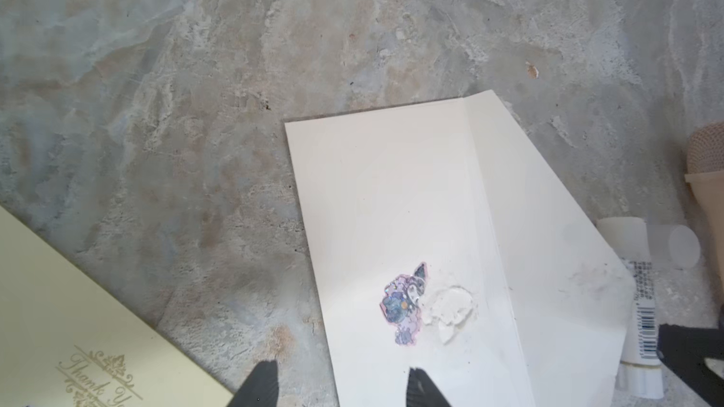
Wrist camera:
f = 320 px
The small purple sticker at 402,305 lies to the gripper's right.
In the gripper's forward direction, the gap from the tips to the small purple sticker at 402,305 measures 6.9 centimetres.
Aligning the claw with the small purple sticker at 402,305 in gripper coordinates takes 3.5 centimetres right and 4.1 centimetres down.
